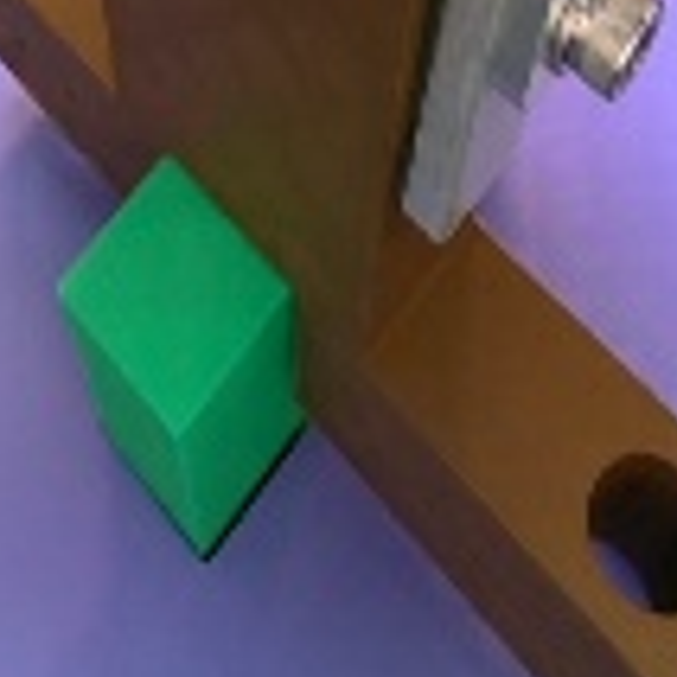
[request] Depth to the surface at 150,507, please. Report lengths in m. Round it.
[reply] roughly 0.21 metres
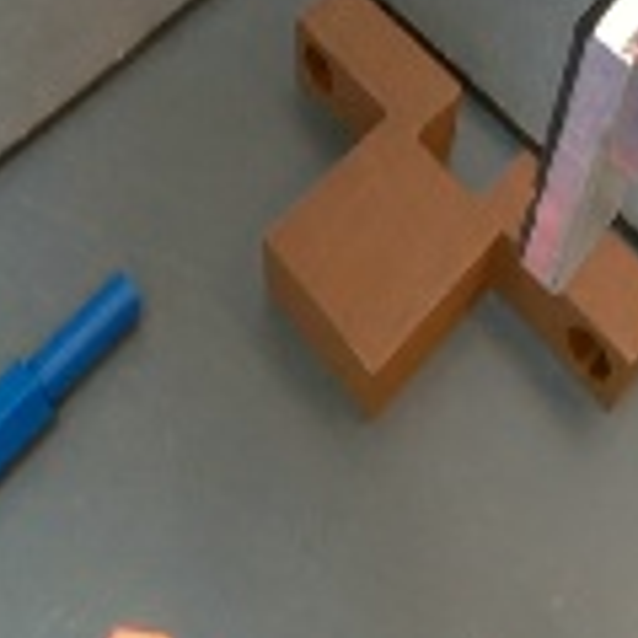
[request] Depth to the surface at 174,99, please. Report lengths in m. Round it.
[reply] roughly 0.39 metres
